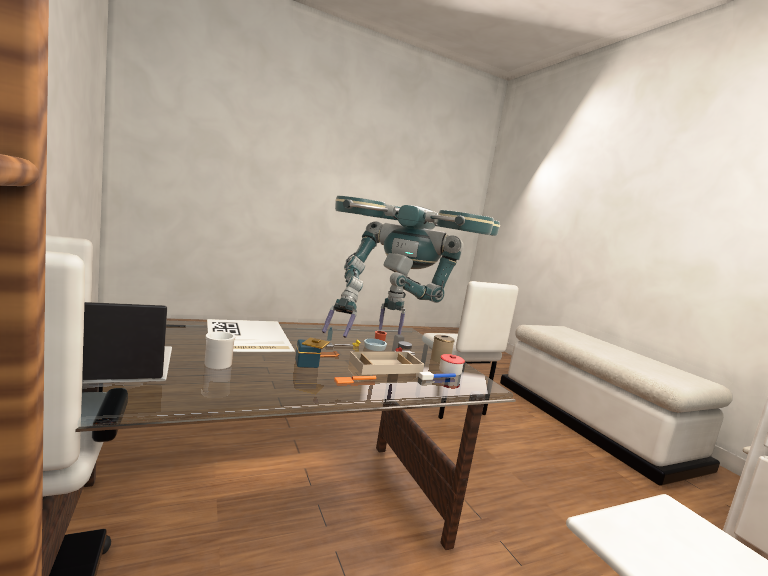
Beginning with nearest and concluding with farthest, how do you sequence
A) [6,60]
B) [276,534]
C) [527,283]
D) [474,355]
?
[6,60]
[276,534]
[474,355]
[527,283]

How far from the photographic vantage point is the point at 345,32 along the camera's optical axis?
14.342ft

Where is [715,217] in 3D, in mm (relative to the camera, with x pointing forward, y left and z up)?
(3079, -2533, 539)

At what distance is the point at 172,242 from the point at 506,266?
12.634 ft

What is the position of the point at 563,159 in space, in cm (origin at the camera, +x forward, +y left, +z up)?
(441.4, -196.6, 140.7)

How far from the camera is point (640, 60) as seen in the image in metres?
3.700

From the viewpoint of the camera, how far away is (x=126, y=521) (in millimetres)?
1656

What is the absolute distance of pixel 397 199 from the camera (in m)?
5.041

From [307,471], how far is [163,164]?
10.949ft

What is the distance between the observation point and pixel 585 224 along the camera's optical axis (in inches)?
161.71

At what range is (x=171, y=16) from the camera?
3.728 meters

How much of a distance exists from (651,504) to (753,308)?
2.239m

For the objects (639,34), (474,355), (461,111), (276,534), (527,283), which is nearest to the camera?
(276,534)

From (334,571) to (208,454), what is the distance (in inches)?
38.27

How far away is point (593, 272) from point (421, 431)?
285.6 cm

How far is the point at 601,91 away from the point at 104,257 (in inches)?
204.04

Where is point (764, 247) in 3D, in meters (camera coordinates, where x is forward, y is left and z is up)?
(2.802, -2.645, 0.282)

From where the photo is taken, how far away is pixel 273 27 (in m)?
4.083

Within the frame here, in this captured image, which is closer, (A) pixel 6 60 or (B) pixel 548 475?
(A) pixel 6 60

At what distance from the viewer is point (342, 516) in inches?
73.50

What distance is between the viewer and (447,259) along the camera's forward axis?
186.3 centimetres

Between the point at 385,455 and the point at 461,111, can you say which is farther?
the point at 461,111

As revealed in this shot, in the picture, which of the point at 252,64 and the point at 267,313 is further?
the point at 267,313
